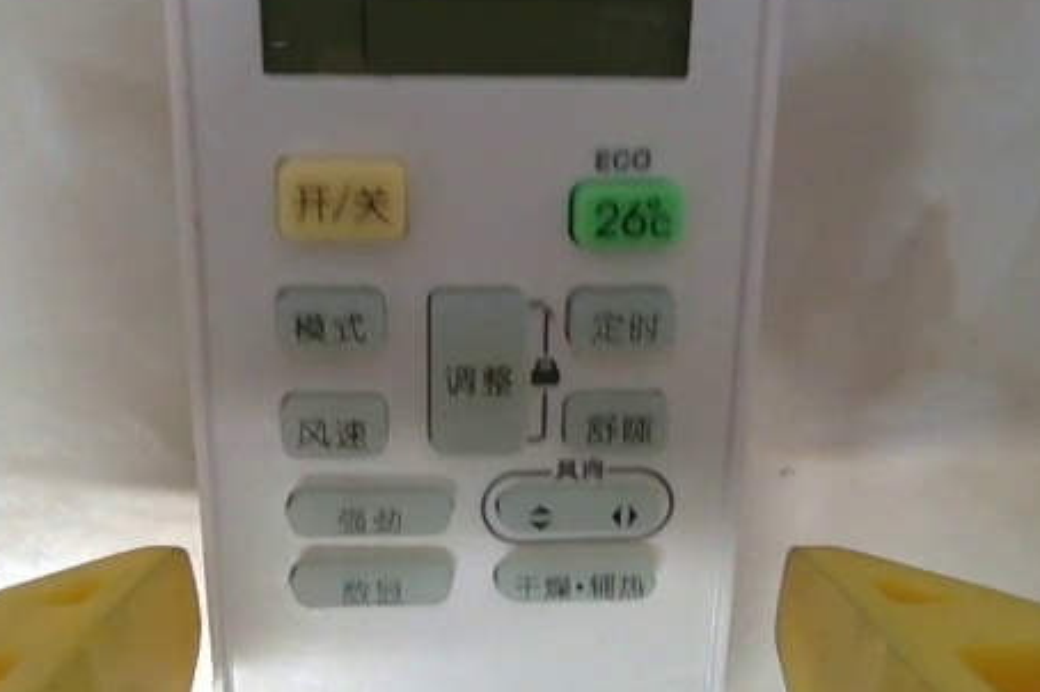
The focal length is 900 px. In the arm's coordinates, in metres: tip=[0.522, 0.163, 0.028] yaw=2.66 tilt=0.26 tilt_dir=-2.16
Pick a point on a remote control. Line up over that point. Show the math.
Remote control: pixel (479, 33)
Where the gripper would land: (489, 591)
Offset right in the picture ≈ -0.001 m
Offset up in the picture ≈ 0.057 m
Picture right, in the arm's axes = (cos(yaw), sin(yaw)) = (cos(2.66), sin(2.66)) = (-0.886, 0.463)
Picture up, in the arm's axes = (-sin(yaw), cos(yaw)) = (-0.463, -0.886)
Move = offset right × picture right + offset up × picture up = -0.001 × (-0.886, 0.463) + 0.057 × (-0.463, -0.886) = (-0.026, -0.051) m
Target = tip + move = (0.522, 0.163) + (-0.026, -0.051) = (0.496, 0.112) m
Length of the move = √((-0.026)² + (-0.051)²) = 0.057 m
Already lined up (within 0.02 m)? 0.057 ≥ 0.02, so no
